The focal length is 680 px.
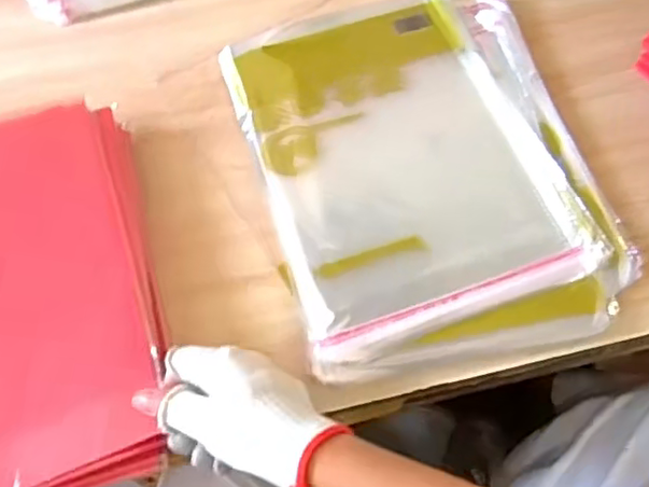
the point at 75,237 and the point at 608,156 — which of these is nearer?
the point at 75,237

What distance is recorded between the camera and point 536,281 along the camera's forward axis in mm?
532

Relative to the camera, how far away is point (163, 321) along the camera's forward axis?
0.545 meters

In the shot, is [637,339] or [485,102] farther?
[485,102]

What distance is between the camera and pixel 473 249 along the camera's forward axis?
1.814ft

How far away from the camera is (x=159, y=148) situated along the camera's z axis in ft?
2.015

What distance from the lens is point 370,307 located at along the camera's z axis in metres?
0.540

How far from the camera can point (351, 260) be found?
562 millimetres

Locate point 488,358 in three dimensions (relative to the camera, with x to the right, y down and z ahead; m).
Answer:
(0.128, 0.087, 0.523)

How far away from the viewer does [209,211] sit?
0.589 meters

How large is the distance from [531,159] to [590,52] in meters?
0.167

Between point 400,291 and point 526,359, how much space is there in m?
0.110

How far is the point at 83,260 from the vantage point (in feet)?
1.752

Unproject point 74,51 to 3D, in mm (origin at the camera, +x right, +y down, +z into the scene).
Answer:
(-245, -193, 692)

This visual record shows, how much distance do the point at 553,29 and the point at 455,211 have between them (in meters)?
0.254

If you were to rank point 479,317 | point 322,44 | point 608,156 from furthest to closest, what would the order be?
point 322,44 > point 608,156 > point 479,317

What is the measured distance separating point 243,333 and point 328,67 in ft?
0.872

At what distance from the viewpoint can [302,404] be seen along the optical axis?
18.28 inches

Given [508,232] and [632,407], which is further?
[632,407]

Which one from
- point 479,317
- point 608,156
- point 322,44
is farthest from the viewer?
point 322,44

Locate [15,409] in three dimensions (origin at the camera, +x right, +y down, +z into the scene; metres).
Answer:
(-0.208, 0.112, 0.499)

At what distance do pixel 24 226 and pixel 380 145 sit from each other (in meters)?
0.291

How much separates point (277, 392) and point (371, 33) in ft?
1.243
